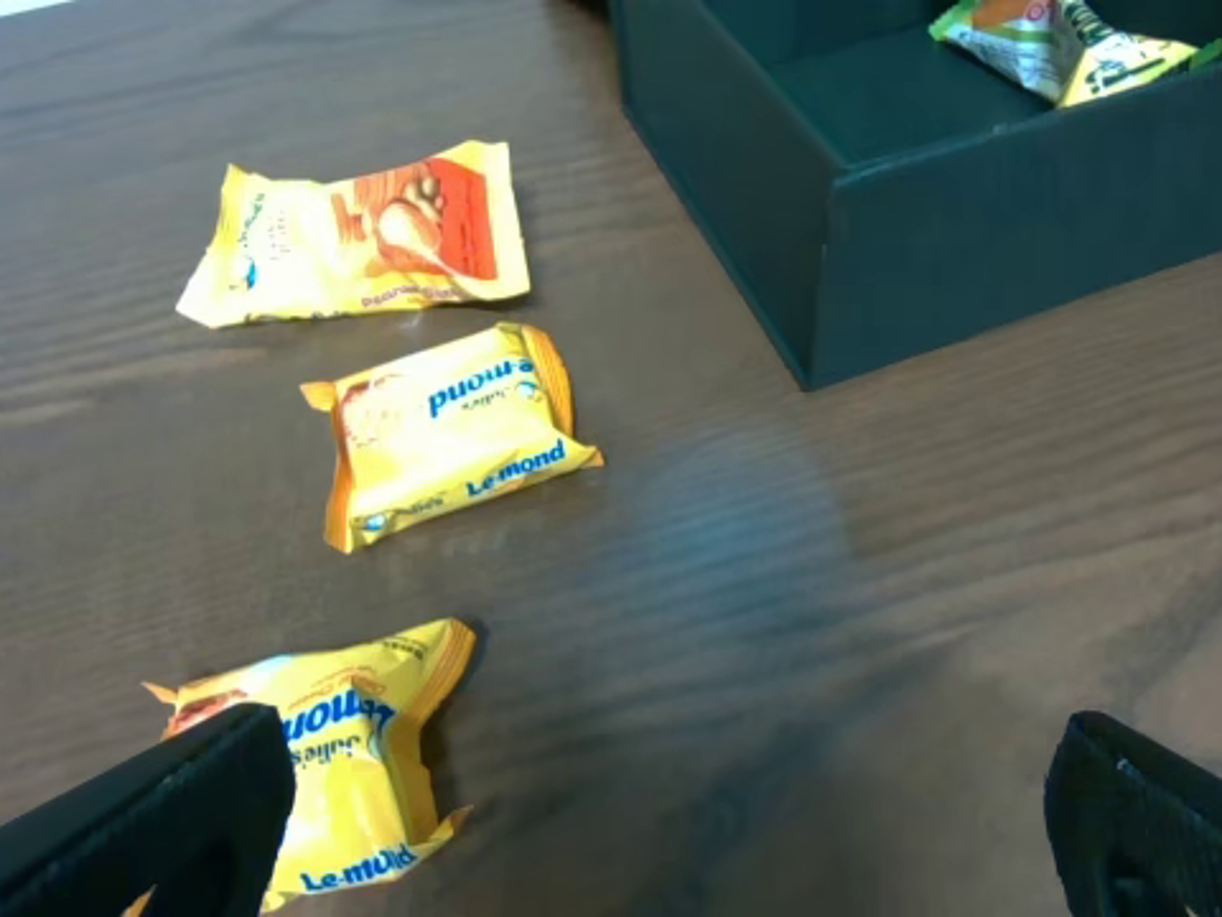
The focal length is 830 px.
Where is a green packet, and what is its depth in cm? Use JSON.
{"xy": [1039, 39], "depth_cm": 33.0}
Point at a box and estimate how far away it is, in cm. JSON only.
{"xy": [920, 205], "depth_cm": 21.2}
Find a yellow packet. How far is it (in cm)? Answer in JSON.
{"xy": [355, 696], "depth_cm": 18.7}
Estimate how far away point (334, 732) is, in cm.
18.4
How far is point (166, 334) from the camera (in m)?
0.302
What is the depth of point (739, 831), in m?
0.189
